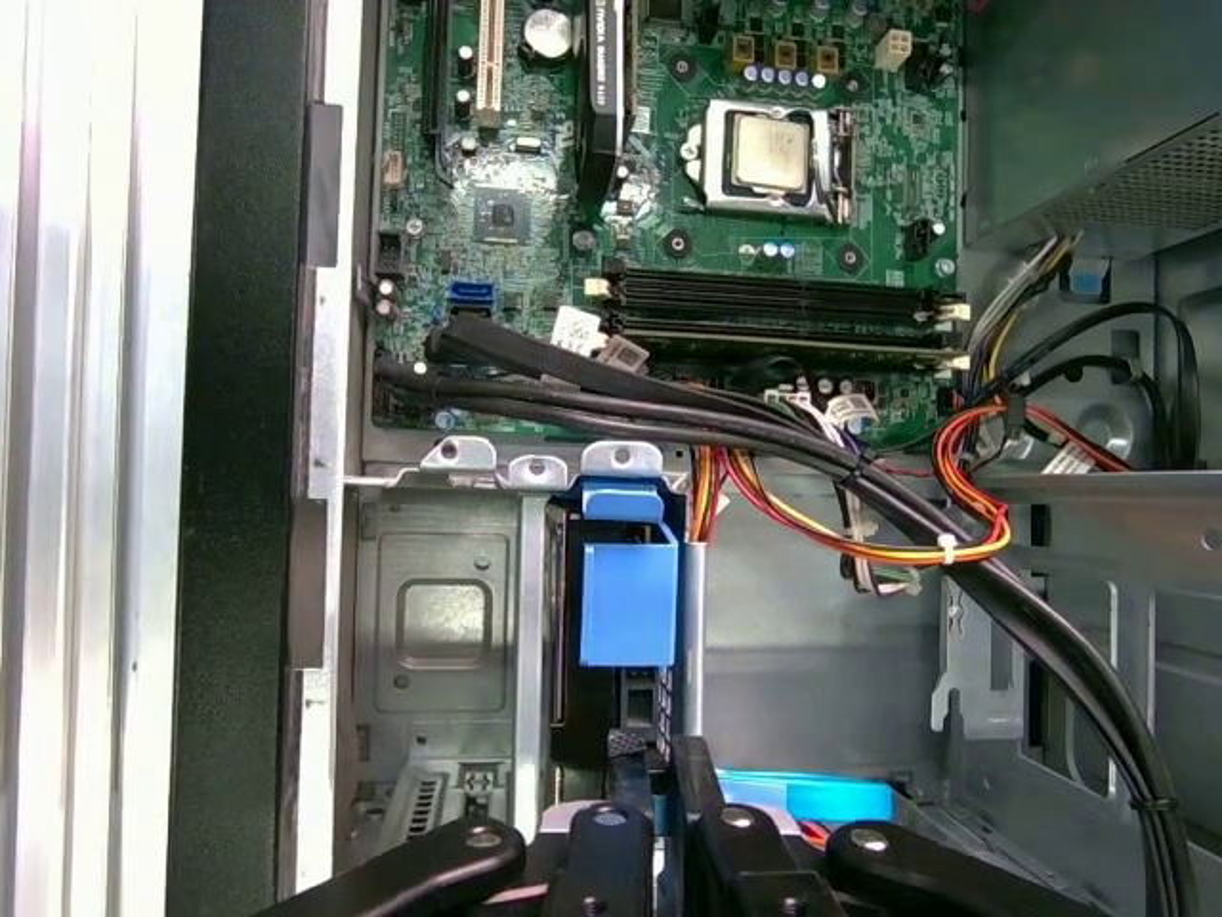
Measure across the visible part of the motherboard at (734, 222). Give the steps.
Physical size ~ 24.5 cm
Opposite edges: (377, 222), (957, 222)
Size in pixels = 957 - 377 = 580 px
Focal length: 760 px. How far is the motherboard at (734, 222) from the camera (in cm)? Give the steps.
Distance = focal length * physical size / size in pixels = 760 * 24.5 / 580 = 32.1 cm
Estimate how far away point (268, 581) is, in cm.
13.5
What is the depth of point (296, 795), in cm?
14.0
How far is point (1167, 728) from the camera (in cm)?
22.0
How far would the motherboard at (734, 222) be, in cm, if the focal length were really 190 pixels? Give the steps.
Distance = focal length * physical size / size in pixels = 190 * 24.5 / 580 = 8.0 cm
